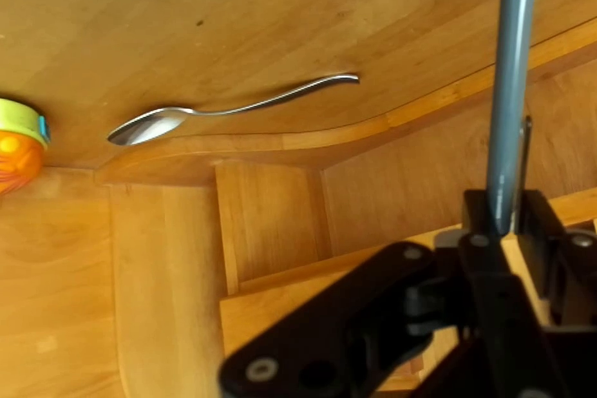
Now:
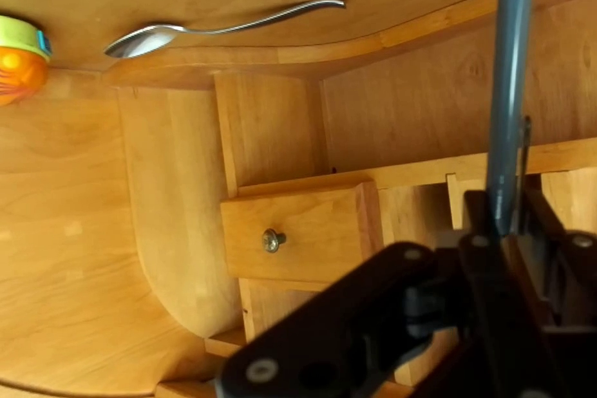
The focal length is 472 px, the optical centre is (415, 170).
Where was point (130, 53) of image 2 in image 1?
[134, 140]
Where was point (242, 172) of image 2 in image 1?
[244, 266]
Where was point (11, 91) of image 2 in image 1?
[5, 178]
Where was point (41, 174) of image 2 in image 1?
[17, 282]
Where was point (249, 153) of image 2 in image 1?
[251, 245]
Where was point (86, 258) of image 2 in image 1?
[58, 380]
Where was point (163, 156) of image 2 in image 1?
[154, 257]
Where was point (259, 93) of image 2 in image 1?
[261, 182]
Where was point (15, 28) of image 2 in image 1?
[16, 112]
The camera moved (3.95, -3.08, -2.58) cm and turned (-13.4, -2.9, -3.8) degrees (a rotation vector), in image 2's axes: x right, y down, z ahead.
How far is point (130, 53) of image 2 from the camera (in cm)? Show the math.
Match in image 1: (134, 140)
Lens distortion: small
Corrected for the turn = (134, 140) rotated by (13.4, 2.9, 3.8) degrees = (159, 9)
Shift in y = 9 − 53 = -44 px
Pixels from centre = 9 − 170 = -161 px
Depth = (focal length × move down − pixels from centre × move ahead) / shift = (472 × (-3.08) − (-161) × (-2.58)) / (-44) = (-1453.76 − 415.38) / (-44) = -1869.14 / (-44) = 42.5 cm
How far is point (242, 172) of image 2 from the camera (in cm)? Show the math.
Match in image 1: (244, 266)
Lens distortion: small
Corrected for the turn = (244, 266) rotated by (13.4, 2.9, 3.8) degrees = (271, 143)
Shift in x = 271 − 242 = 29 px
Pixels from centre = 271 − 415 = -144 px
Depth = (focal length × move right − pixels from centre × move ahead) / shift = (472 × 3.95 − (-144) × (-2.58)) / 29 = (1864.4 − 371.52) / 29 = 1492.88 / 29 = 51.5 cm
